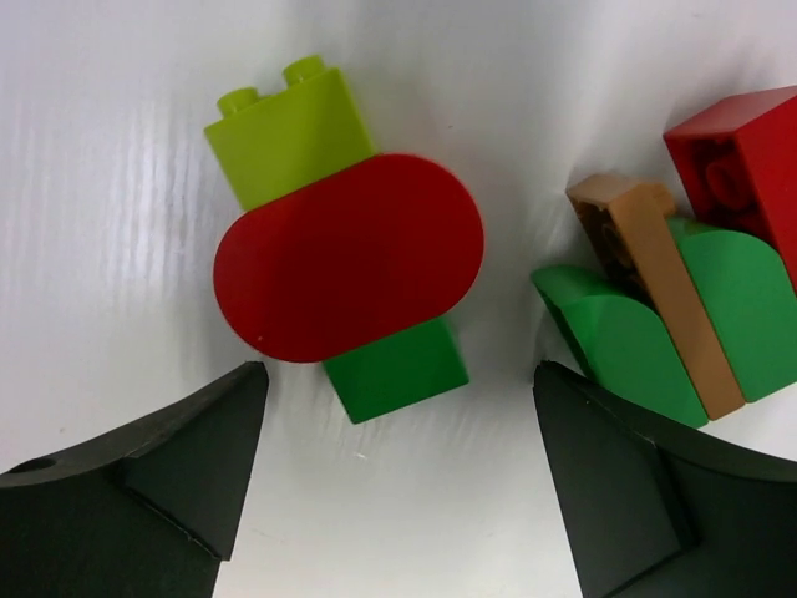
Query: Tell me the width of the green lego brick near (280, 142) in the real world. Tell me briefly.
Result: 1.9 cm wide.
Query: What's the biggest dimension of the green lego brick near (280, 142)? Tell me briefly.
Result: Around 3.1 cm long.
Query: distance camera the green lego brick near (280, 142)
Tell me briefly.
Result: Estimated at 10.3 cm.
